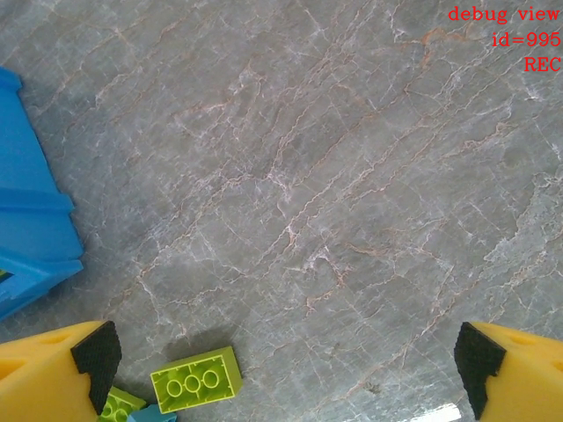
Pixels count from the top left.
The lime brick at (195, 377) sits 20 centimeters from the gripper's fingertips.
